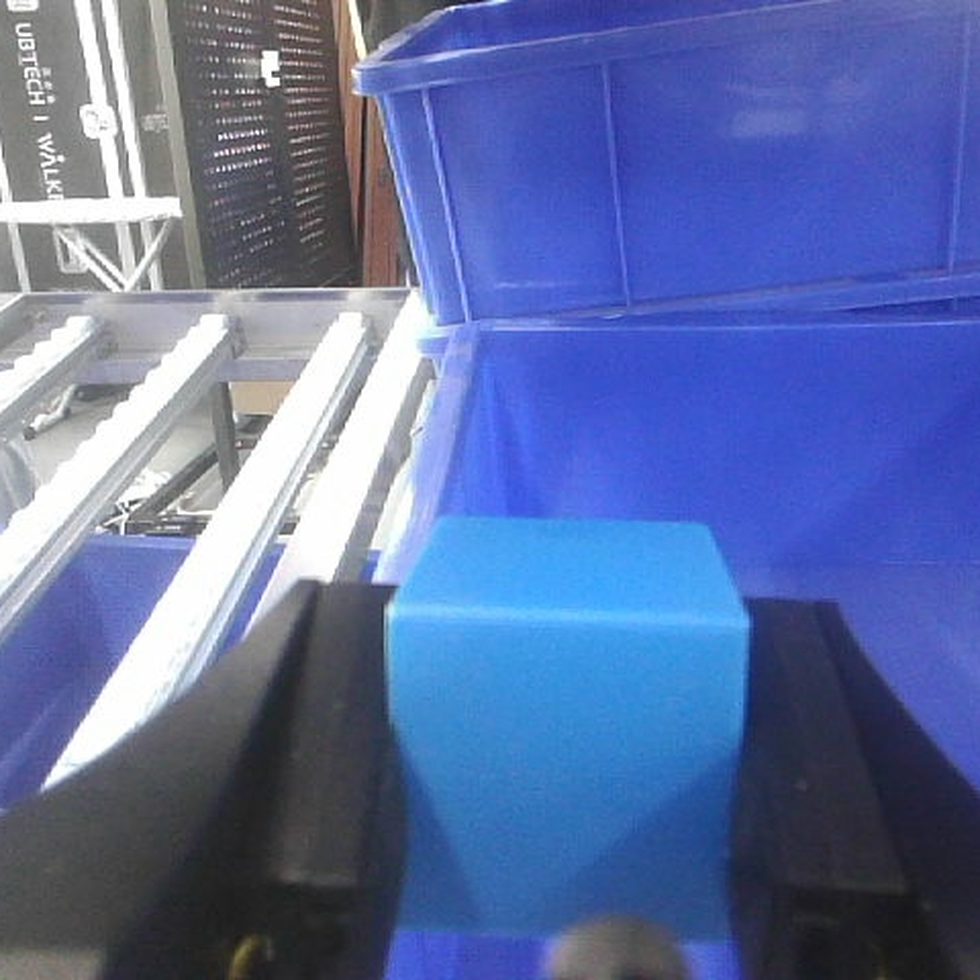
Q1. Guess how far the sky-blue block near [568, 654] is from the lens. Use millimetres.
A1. 96mm, roughly.

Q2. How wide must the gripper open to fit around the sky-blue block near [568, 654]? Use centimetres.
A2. Something like 3.3cm.

